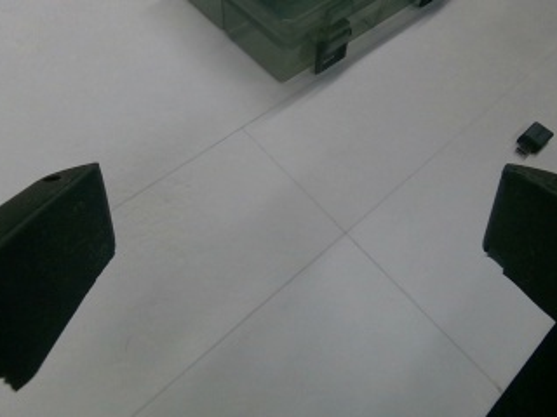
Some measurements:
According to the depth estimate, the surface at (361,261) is 21 cm from the camera.
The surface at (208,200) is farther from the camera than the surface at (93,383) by 5 cm.
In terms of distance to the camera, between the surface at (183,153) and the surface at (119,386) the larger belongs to the surface at (183,153).
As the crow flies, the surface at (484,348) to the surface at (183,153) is 20 cm.
